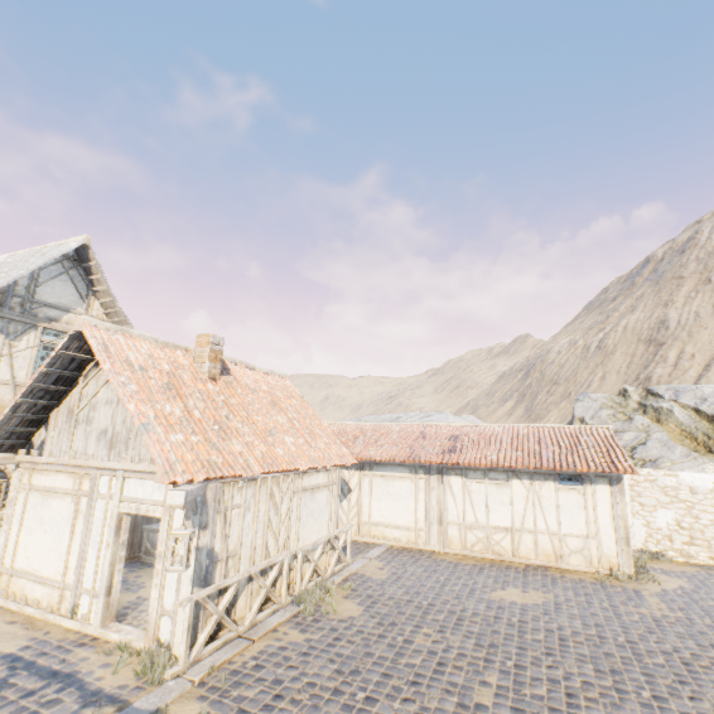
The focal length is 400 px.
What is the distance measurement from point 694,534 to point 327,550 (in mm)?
12785

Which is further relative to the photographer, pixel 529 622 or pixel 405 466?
pixel 405 466

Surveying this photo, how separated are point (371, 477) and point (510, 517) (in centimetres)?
509

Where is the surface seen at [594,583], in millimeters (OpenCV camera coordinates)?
(6700, 6374, 11541)

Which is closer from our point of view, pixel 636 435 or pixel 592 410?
pixel 636 435

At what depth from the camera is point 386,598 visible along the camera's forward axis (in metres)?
10.00

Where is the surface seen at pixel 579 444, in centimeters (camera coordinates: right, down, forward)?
(782, 307, 1423)

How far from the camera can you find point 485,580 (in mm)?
11479

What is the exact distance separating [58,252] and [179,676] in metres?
12.2

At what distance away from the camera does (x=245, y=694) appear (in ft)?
20.3

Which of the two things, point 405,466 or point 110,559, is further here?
point 405,466

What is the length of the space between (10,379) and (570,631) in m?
15.8

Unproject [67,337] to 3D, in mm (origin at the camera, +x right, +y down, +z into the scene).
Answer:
(-6063, -413, 8482)

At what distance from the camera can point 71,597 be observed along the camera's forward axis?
823cm

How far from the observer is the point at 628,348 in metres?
51.1

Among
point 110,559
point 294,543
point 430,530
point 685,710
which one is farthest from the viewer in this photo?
point 430,530

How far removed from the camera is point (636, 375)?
4518cm

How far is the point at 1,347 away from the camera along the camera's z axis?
11716 mm

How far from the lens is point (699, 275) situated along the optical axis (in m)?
54.0

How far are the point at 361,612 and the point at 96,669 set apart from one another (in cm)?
499

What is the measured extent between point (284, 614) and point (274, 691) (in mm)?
2581

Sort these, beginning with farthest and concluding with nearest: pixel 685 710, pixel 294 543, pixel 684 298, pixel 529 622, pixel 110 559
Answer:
pixel 684 298 → pixel 294 543 → pixel 529 622 → pixel 110 559 → pixel 685 710

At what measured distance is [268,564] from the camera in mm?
8606
